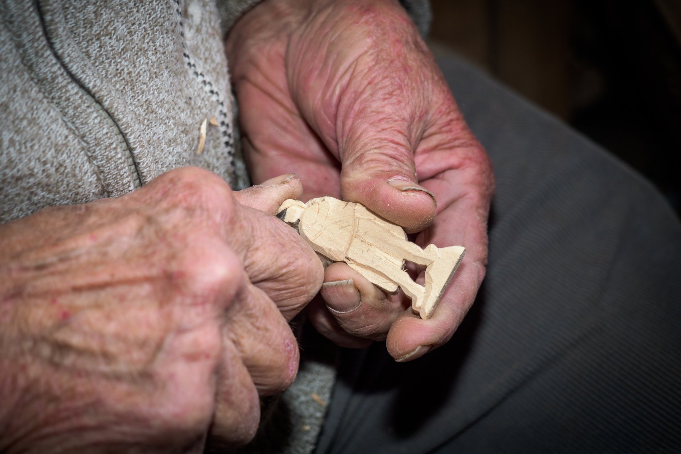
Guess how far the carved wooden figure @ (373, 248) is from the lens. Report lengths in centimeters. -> 25.6 cm
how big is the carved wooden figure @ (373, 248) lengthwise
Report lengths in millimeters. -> 70 mm
